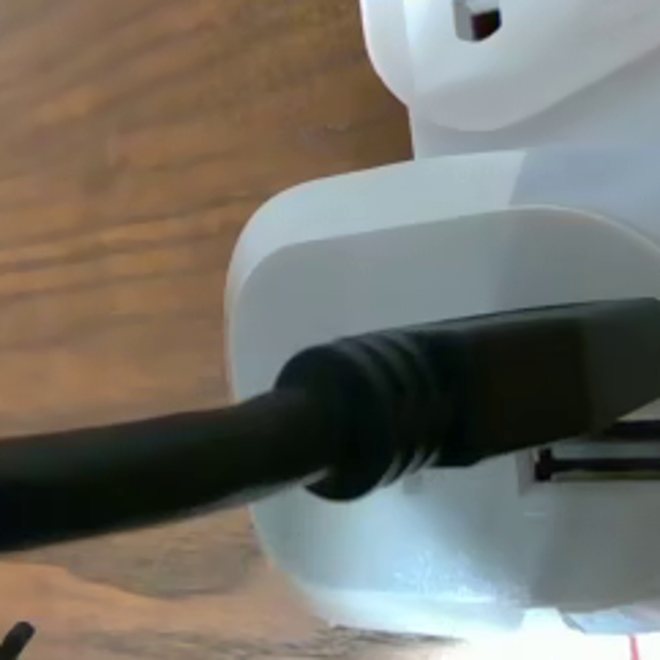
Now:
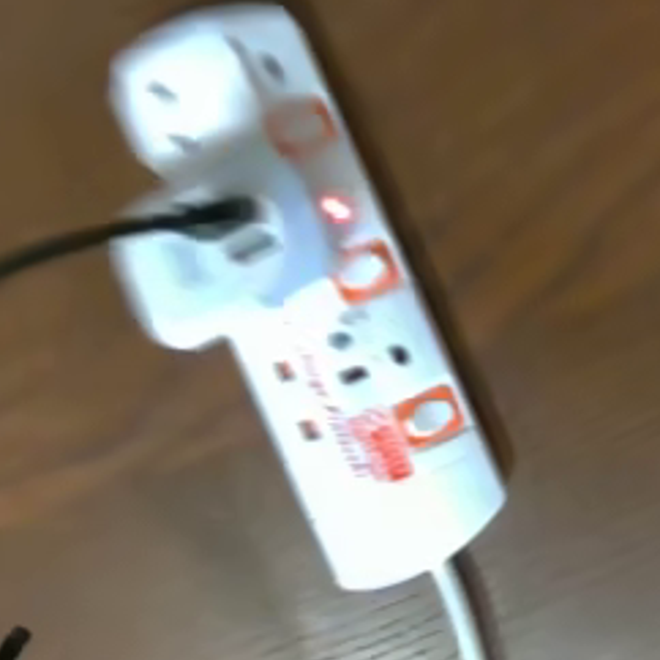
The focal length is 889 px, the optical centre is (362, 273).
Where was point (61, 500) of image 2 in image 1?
[93, 636]
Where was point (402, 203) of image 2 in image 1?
out of view
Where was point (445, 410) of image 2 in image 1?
out of view
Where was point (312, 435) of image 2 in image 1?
out of view
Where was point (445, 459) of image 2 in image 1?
out of view
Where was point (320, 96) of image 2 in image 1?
out of view
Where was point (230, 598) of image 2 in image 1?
out of view
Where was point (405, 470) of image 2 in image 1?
out of view
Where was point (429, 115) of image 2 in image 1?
out of view
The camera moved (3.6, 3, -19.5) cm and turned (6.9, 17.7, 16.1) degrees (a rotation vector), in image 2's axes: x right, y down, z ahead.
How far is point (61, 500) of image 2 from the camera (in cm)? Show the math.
Match in image 1: (93, 636)
Lens distortion: small
Corrected for the turn = (93, 636) rotated by (-6.9, -17.7, -16.1) degrees = (-116, 951)
Parallax in y = 951 − 500 = 451 px
Pixels from centre = 951 − 273 = 678 px
Depth = (focal length × move down − pixels from centre × move ahead) / parallax = (889 × 3 − 678 × (-19.5)) / 451 = (2667 − (-13221)) / 451 = 15888 / 451 = 35.2 cm
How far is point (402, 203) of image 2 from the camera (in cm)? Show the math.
Match in image 1: out of view, so can't triangulate
Depth by eye ≈ 32.8 cm
